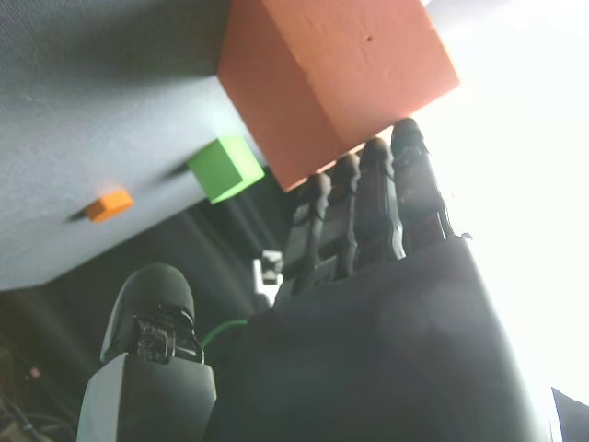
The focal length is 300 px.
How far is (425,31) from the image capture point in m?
0.181

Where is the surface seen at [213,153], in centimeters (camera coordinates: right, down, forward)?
(-13.0, -10.6, 39.1)

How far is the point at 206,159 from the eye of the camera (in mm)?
396

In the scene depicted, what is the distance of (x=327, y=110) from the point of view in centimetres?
15.6

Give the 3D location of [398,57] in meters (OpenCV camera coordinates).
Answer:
(0.048, -0.102, 0.174)

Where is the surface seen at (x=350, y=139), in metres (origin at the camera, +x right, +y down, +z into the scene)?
(0.018, -0.050, 0.159)

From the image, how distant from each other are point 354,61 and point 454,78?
0.071 meters

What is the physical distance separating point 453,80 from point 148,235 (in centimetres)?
78.3

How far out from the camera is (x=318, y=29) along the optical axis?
0.157 m

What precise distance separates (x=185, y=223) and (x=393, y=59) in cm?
75.1

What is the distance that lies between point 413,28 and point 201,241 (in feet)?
2.492

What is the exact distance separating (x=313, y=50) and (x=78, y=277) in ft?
2.677

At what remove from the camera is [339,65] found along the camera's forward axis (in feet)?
0.526

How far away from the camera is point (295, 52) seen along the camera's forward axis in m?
0.153

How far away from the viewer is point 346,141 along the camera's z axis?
0.159 m

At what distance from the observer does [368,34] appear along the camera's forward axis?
0.167 m

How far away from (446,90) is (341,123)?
80 millimetres

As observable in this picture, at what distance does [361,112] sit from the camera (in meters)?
0.163
